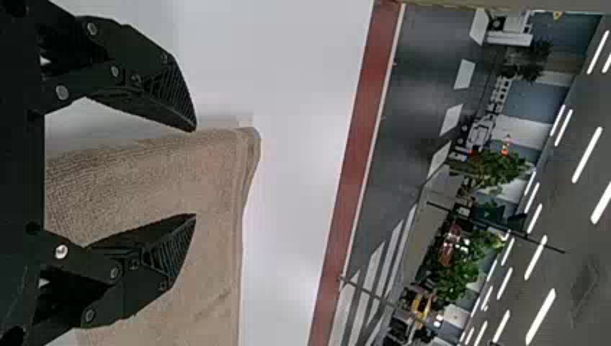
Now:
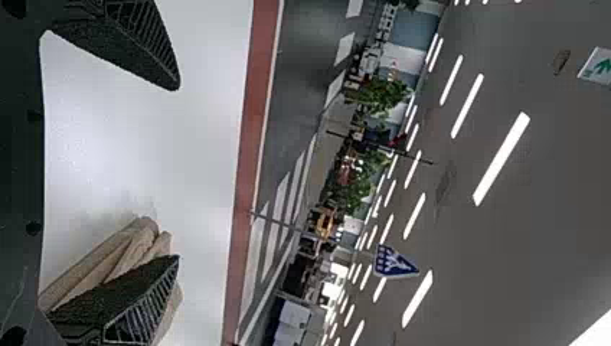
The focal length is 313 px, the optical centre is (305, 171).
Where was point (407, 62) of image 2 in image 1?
[525, 135]
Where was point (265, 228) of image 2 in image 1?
[354, 298]
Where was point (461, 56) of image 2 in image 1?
[600, 129]
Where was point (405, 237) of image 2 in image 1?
[527, 342]
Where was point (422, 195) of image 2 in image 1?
[551, 292]
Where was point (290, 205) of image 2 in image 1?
[383, 276]
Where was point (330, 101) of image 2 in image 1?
[434, 172]
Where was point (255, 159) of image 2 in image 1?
[350, 222]
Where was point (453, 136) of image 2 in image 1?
[594, 220]
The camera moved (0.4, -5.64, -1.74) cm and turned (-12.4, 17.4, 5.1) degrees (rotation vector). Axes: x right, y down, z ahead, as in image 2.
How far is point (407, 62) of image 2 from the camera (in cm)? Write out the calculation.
Match in image 1: (525, 135)
Lens distortion: small
Corrected for the turn = (525, 135) rotated by (12.4, -17.4, -5.1) degrees = (406, 60)
Shift in y = 60 - 62 = -2 px, too small to triangulate
Depth: about 1487.1 cm
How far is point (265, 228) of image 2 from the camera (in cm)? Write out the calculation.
Match in image 1: (354, 298)
Lens distortion: small
Corrected for the turn = (354, 298) rotated by (12.4, -17.4, -5.1) degrees = (265, 223)
Shift in y = 223 - 228 = -5 px, too small to triangulate
Depth: about 489.7 cm
